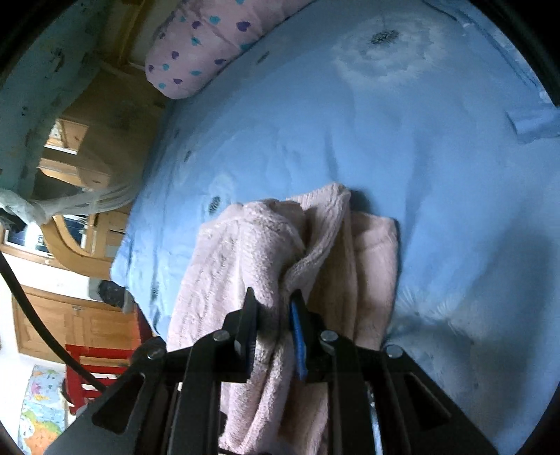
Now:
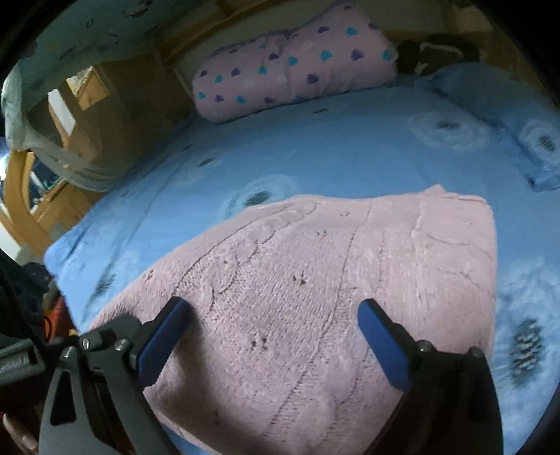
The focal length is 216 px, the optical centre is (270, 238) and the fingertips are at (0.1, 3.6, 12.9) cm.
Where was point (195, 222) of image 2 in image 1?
[189, 230]
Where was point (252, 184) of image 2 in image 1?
[211, 186]
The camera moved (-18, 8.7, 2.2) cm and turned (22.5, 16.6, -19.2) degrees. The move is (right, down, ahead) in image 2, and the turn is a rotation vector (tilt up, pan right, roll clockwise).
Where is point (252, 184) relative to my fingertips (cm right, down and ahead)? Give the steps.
In image 1: (211, 186)
Lens distortion: small
With the camera's turn undone = (211, 186) rotated by (-22.5, -16.6, 19.2) degrees = (149, 241)
Shift in x = 149 - 252 = -103 px
Pixels from centre = 149 - 270 = -121 px
Depth = (focal length * move right - pixels from centre * move ahead) / shift = (216 * (-18) - (-121) * 2.2) / (-103) = (-3888 - (-266.2)) / (-103) = -3621.8 / (-103) = 35.2 cm
Right of the camera ≈ -3.1 cm
Down from the camera ≈ -9.0 cm
From the fingertips = (right, down, depth) - fingertips = (-3.1, -9.0, 35.2) - (0.1, 3.6, 12.9) = (-3.2, -12.6, 22.3) cm
Between the fingers? no
